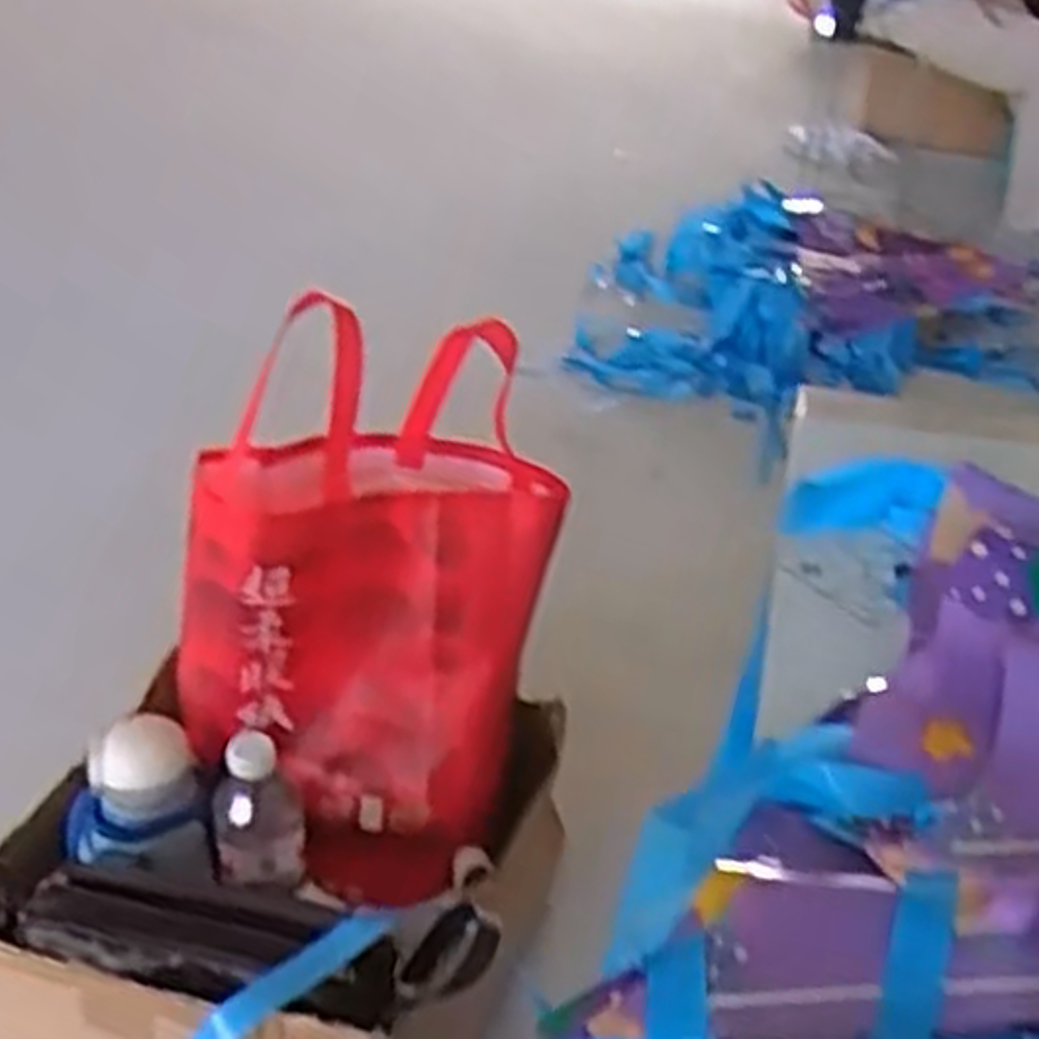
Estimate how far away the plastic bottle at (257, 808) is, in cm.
99.4
